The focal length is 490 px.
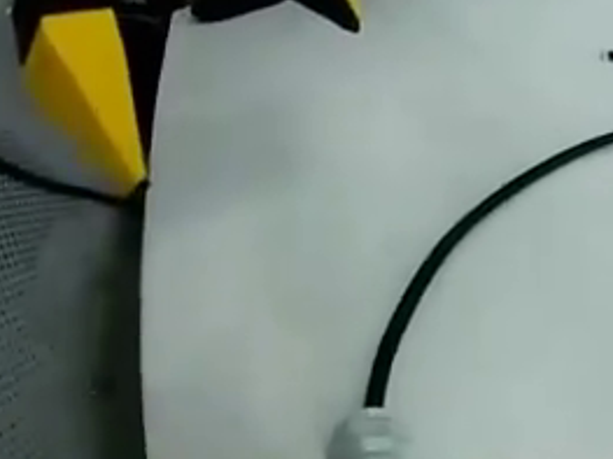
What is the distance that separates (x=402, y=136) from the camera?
0.838 feet

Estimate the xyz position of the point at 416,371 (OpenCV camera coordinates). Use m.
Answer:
(0.037, 0.049, 0.160)

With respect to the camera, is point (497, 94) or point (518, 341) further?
point (497, 94)

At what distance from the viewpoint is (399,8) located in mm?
387

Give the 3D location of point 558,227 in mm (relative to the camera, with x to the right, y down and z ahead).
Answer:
(108, -2, 193)

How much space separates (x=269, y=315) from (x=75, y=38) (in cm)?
12.4

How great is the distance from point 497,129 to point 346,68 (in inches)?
4.65

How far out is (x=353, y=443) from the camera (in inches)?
5.23

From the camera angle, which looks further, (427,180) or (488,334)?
(427,180)

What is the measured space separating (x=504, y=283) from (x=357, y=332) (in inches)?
2.38

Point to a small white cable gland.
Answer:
[367,457]

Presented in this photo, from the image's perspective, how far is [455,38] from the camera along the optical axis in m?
0.332

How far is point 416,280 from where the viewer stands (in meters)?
0.179

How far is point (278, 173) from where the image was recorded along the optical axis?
25.0cm

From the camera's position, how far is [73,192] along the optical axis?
0.761 feet

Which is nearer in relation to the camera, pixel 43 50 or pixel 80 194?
pixel 43 50

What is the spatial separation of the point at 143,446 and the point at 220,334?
59 millimetres

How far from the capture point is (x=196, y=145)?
11.14 inches
